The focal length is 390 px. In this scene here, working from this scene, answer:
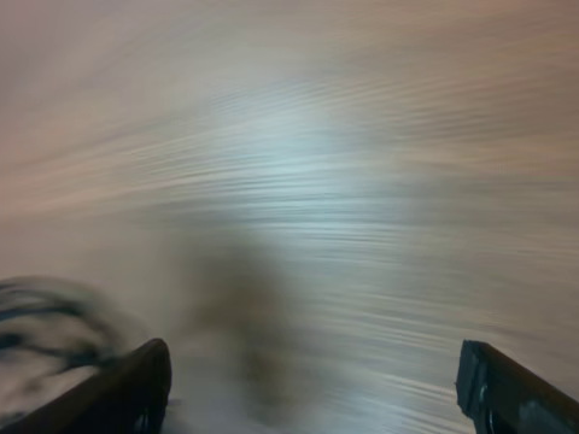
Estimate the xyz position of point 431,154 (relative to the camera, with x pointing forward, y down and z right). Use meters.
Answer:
(0.152, -0.025, 0.057)

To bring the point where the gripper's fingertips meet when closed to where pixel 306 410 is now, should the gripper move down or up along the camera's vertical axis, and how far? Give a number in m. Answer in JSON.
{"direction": "down", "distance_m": 0.062}

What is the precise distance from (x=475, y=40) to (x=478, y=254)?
0.081 meters

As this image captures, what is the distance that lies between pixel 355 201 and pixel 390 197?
0.057ft

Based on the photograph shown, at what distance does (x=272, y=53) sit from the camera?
20.5 cm

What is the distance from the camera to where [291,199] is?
0.651 ft

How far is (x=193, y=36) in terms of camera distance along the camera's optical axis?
0.247 m

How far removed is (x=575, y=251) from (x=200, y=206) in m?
0.193

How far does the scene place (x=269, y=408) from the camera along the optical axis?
21.1cm

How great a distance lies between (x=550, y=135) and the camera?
0.126 m

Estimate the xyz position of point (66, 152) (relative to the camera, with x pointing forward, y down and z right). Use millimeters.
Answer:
(361, -57, -196)

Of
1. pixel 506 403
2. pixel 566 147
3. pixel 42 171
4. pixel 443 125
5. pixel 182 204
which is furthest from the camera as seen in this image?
pixel 42 171

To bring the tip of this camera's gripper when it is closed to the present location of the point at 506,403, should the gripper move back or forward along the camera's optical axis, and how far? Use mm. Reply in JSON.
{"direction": "back", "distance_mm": 22}

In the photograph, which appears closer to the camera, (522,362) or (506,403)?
(506,403)

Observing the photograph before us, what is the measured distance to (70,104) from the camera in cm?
35.6

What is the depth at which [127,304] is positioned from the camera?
11.81 inches

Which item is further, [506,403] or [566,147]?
[566,147]

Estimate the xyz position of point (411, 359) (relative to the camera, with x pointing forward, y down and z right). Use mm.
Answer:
(159, 59, 51)

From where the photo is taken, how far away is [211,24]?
236 millimetres

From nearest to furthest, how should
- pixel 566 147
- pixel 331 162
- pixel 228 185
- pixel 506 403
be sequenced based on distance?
1. pixel 506 403
2. pixel 566 147
3. pixel 331 162
4. pixel 228 185

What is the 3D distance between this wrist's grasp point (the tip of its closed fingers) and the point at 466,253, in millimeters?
81

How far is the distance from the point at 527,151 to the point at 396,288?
7.3cm

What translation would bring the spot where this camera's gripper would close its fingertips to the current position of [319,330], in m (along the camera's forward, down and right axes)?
(0.095, 0.021, 0.007)

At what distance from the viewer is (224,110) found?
22.9 centimetres

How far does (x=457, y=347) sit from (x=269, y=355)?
10.1 centimetres

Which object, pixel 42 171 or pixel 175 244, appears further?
pixel 42 171
